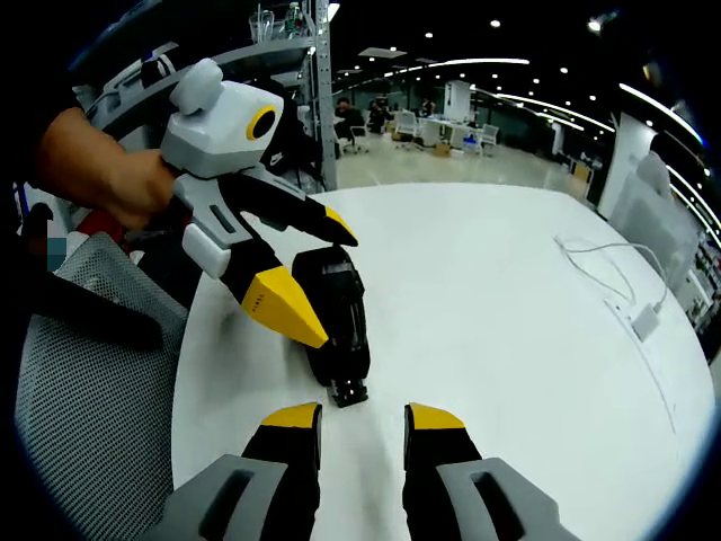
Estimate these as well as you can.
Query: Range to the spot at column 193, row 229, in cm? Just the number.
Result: 9.1
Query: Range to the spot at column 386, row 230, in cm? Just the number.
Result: 35.0
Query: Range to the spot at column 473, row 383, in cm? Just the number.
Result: 17.5
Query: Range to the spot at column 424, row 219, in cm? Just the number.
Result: 37.9
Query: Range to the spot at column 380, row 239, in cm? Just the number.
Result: 33.0
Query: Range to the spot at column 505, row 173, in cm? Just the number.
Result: 305.4
